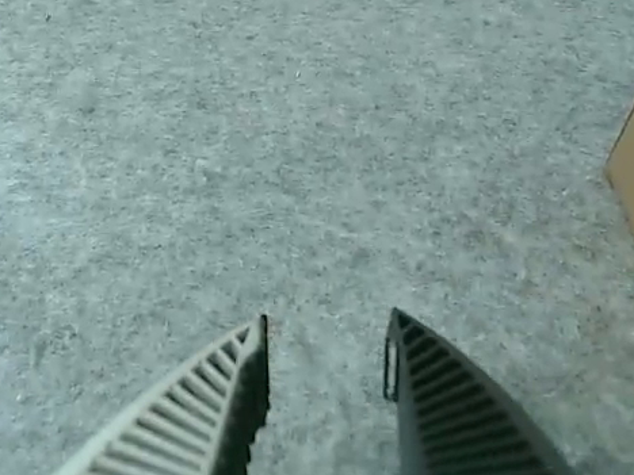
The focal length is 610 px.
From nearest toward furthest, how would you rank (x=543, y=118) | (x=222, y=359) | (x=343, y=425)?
(x=222, y=359), (x=343, y=425), (x=543, y=118)

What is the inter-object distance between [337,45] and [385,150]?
0.098 metres

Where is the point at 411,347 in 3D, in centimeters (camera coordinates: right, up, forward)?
(1.9, -2.2, 12.2)

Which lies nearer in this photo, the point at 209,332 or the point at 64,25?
the point at 209,332

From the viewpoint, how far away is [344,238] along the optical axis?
28.8 cm

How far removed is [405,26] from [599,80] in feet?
0.413

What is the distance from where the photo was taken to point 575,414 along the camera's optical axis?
24.1 centimetres

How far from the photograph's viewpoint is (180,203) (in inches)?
11.91

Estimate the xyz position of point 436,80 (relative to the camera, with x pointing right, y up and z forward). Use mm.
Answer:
(72, 95, 366)

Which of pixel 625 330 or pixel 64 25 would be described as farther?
pixel 64 25

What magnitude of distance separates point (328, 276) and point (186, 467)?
0.613ft

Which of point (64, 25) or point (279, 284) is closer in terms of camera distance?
point (279, 284)

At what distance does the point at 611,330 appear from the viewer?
0.874ft

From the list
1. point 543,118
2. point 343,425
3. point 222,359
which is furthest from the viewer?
point 543,118

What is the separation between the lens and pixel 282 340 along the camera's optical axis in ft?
0.836

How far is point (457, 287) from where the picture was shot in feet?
0.894

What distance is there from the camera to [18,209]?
11.83 inches

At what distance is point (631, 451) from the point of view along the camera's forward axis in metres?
0.235

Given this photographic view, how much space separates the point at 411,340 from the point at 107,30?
338mm

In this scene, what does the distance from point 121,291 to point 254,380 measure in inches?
6.73

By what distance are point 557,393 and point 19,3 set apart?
39.6 cm

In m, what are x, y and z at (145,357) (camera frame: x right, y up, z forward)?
(-0.070, -0.049, 0.252)

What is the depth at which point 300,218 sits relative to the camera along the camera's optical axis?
0.969ft
